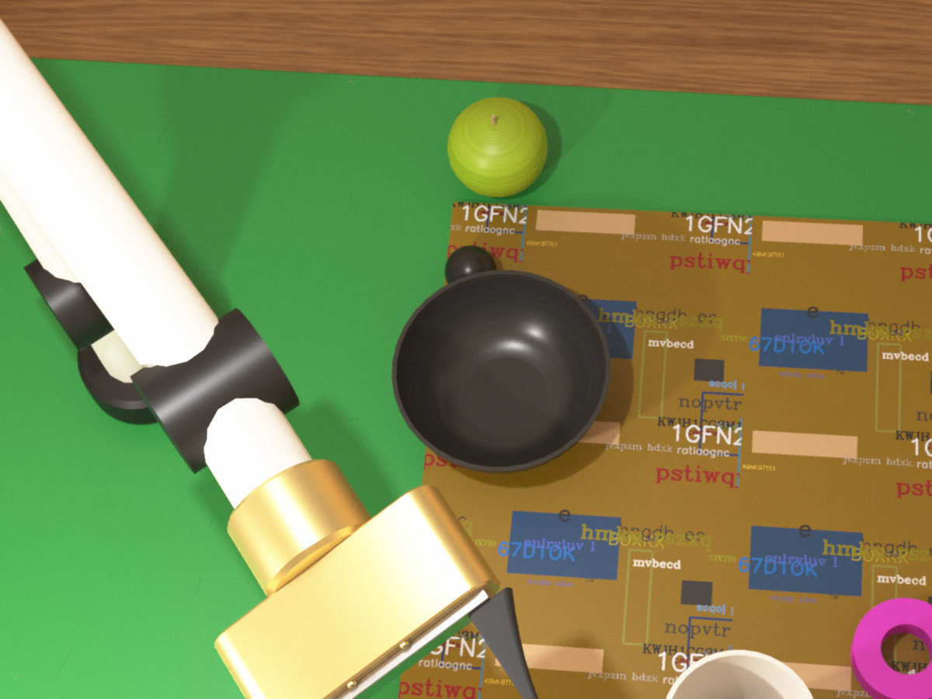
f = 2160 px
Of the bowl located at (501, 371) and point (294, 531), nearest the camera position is point (294, 531).
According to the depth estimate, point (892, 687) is one hundred thirty-two centimetres from the camera.
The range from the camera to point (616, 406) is one hundred forty-three centimetres.
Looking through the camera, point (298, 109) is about one hundred fifty-four centimetres away.
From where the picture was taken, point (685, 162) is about one hundred fifty centimetres away.
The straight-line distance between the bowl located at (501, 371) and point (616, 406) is eight centimetres.
